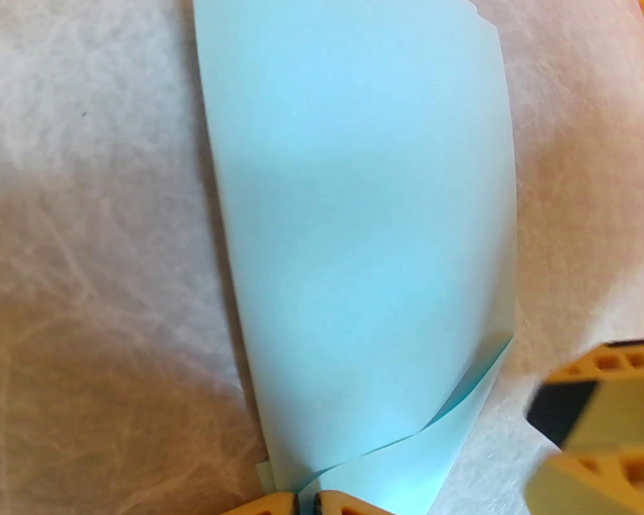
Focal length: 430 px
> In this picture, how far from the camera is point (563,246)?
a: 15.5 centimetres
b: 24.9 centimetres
a
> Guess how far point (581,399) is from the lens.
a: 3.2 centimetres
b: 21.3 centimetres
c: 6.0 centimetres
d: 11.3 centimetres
d
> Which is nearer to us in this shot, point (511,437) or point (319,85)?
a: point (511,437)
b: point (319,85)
b
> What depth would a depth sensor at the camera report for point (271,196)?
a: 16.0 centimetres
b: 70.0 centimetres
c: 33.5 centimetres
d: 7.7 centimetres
d
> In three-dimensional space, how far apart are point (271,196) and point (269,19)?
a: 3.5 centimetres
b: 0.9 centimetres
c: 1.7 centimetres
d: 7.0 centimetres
a
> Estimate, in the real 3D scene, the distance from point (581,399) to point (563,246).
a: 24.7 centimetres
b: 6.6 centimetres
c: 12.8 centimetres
b
